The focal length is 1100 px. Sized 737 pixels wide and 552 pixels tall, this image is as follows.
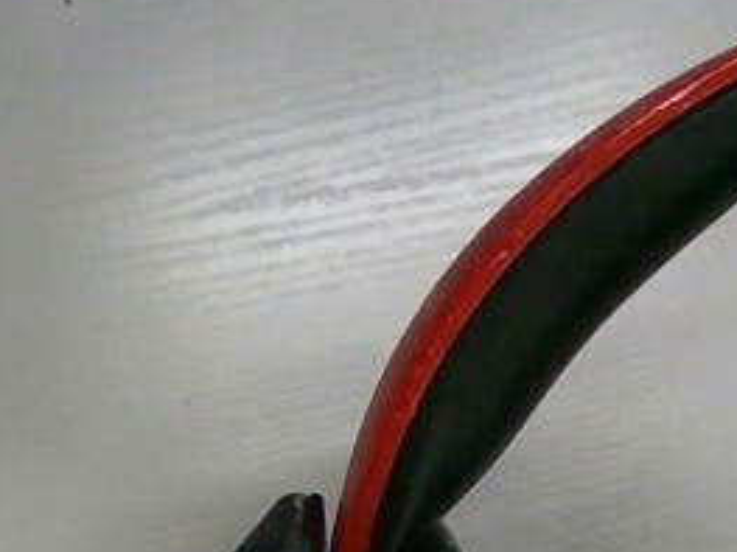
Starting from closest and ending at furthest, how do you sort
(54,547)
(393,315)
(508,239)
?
(508,239), (54,547), (393,315)

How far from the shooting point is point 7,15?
305mm

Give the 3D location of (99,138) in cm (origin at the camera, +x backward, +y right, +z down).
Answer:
(-30.4, -7.3, -3.6)

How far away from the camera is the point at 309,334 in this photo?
307mm

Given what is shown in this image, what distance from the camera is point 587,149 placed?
12.0 cm

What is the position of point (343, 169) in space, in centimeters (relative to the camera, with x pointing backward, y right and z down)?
(-31.7, -0.7, -3.0)

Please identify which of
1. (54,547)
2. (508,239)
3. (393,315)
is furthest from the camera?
(393,315)

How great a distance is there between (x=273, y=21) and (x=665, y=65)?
12.1 cm

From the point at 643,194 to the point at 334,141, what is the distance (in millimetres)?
204

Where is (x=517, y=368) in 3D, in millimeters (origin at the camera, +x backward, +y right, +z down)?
(-120, 16, 10)

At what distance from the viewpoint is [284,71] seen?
1.044ft

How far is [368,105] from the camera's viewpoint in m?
0.32

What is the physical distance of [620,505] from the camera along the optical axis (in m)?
0.32

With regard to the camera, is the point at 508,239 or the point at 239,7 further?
the point at 239,7

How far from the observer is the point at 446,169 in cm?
32.3

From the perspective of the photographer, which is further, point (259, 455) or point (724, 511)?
point (724, 511)

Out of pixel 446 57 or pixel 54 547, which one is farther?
pixel 446 57

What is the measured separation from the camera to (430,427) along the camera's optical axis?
0.385ft

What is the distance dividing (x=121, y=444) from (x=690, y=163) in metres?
0.21

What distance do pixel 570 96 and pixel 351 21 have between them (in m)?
0.07

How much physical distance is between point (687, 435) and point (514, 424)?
219mm

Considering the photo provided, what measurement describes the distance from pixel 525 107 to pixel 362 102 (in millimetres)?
49

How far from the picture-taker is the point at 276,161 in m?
0.31
